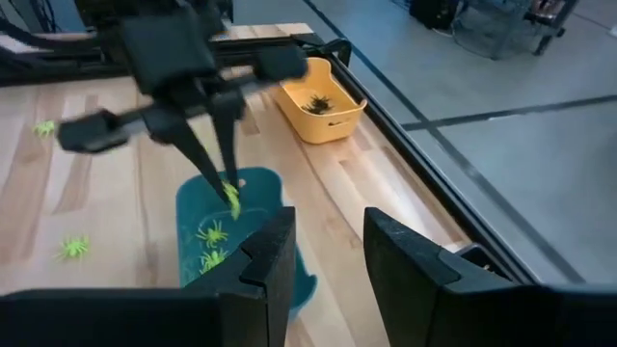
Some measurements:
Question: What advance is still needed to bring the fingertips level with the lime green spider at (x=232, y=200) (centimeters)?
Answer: 13.5 cm

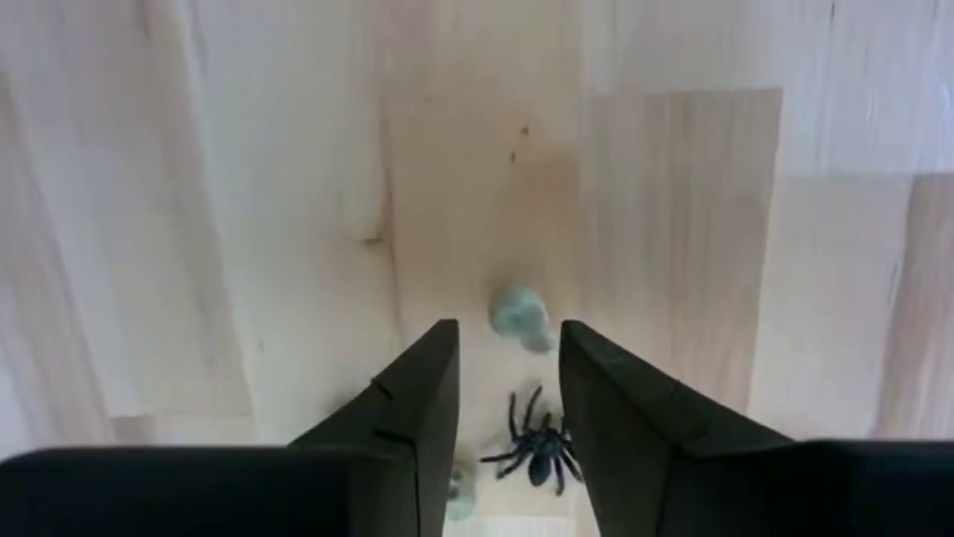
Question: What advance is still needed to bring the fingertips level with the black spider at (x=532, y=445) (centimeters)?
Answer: 0.7 cm

